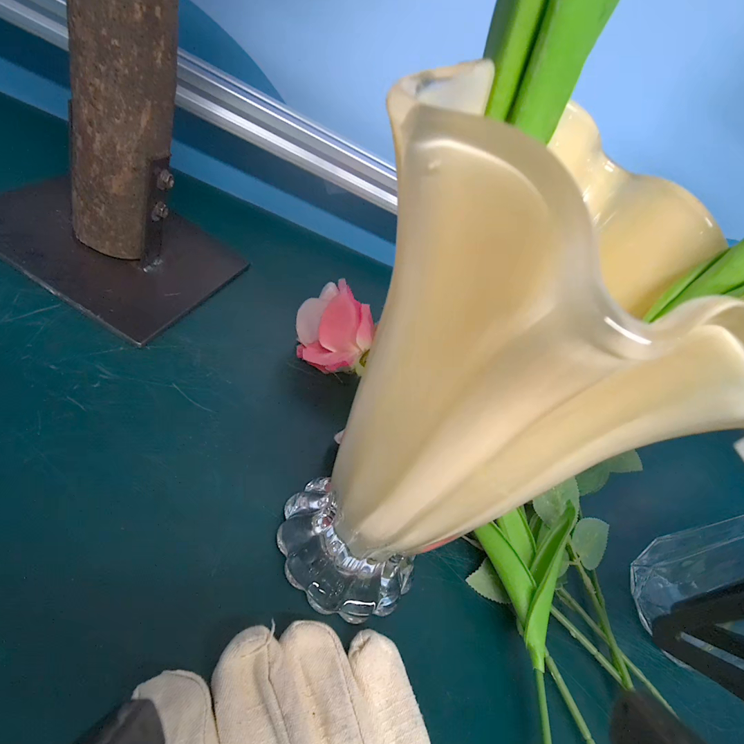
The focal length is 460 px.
Q: Operator question: how far should I jog the arm left/right and up/down to center on the metal base plate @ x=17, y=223?
(A) left by 243 millimetres and up by 65 millimetres
(B) left by 243 millimetres and down by 65 millimetres
(C) right by 243 millimetres and down by 65 millimetres
(D) right by 243 millimetres and up by 65 millimetres
A: (A) left by 243 millimetres and up by 65 millimetres
Q: What's the approach-axis offset to the glove from the fingertips?
(A) 35 millimetres
(B) 66 millimetres
A: (B) 66 millimetres
Q: What side-to-side motion aligns the claw with the glove?
(A) left by 35 millimetres
(B) right by 35 millimetres
A: (A) left by 35 millimetres
Q: What forward distance along the gripper's pointing direction separates the fingertips from the metal base plate?
(A) 494 millimetres
(B) 267 millimetres
(C) 916 millimetres
A: (B) 267 millimetres
